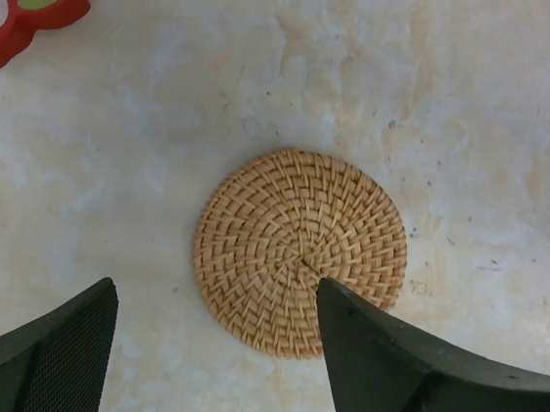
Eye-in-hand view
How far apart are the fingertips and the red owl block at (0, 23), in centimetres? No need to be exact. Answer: 14 centimeters
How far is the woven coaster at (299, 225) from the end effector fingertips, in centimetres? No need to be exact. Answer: 6 centimeters
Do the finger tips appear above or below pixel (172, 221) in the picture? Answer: below
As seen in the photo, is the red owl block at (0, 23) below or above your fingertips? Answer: above
